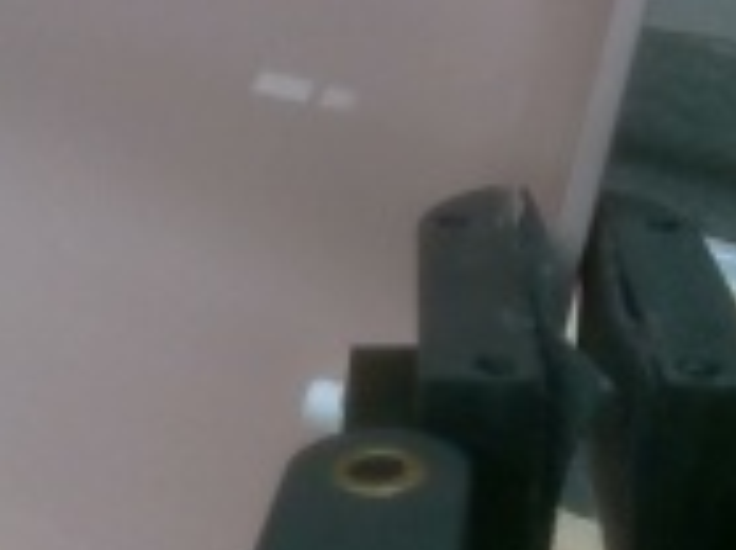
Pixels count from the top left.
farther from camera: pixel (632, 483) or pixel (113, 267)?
Pixel (113, 267)

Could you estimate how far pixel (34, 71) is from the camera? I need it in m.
About 0.179 metres

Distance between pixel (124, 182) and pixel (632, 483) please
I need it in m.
About 0.117 metres

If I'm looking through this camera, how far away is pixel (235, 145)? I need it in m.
About 0.169 metres

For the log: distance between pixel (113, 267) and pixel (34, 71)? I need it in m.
About 0.033 metres

